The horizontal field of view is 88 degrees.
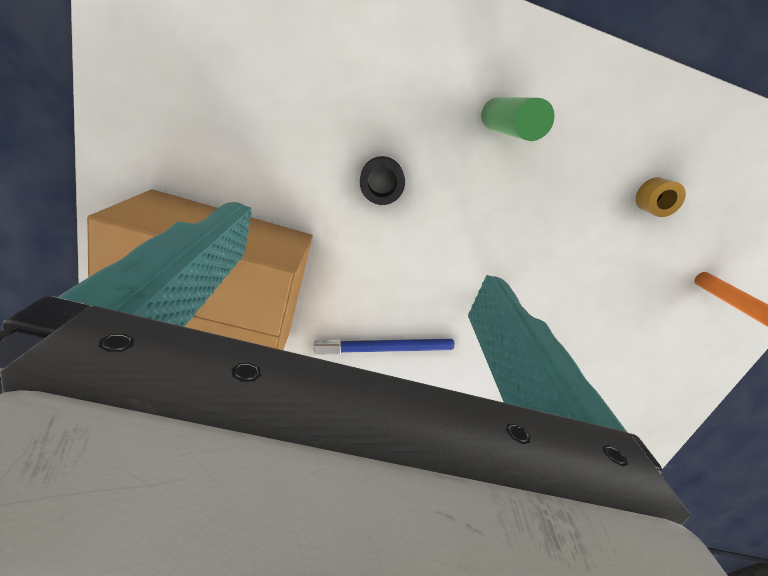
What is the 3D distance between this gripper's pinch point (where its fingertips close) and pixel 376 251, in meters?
0.206

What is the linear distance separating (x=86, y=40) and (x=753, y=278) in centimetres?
65.1

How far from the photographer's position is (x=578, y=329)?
434mm

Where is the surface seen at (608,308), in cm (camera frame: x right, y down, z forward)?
(24.1, 2.2, 42.3)

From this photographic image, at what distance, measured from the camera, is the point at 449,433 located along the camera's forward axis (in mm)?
68

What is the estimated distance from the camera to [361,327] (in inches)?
16.84

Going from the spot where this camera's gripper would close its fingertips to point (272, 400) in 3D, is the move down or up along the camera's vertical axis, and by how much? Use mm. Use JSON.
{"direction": "down", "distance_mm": 29}

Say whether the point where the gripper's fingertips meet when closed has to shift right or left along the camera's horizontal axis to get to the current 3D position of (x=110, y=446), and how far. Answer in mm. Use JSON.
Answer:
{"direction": "left", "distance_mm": 25}

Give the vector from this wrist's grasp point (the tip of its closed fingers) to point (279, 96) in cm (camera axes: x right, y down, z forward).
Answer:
(-7.9, -14.8, 14.3)

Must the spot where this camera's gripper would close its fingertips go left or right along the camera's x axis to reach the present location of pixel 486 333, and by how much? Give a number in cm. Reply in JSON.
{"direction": "right", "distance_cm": 5.2}

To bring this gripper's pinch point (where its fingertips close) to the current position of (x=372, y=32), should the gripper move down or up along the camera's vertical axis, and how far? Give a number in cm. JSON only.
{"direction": "up", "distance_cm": 19.0}

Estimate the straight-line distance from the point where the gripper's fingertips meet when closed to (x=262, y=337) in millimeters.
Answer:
172

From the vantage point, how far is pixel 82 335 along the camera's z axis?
63 millimetres

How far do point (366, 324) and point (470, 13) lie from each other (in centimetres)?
29.2

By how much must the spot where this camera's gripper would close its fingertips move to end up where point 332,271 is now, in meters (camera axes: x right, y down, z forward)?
(-0.044, -0.006, 0.213)

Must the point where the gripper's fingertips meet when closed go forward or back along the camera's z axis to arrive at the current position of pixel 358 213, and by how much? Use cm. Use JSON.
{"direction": "forward", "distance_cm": 18.7}

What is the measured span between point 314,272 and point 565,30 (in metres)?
0.297

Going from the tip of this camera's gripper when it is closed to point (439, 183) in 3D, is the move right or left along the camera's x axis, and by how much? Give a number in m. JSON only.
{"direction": "right", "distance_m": 0.059}

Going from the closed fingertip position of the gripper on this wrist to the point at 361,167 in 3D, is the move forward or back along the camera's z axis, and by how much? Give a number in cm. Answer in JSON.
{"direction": "forward", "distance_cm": 16.9}

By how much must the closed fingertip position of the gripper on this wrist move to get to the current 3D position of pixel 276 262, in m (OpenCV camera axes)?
(-0.075, -0.009, 0.118)
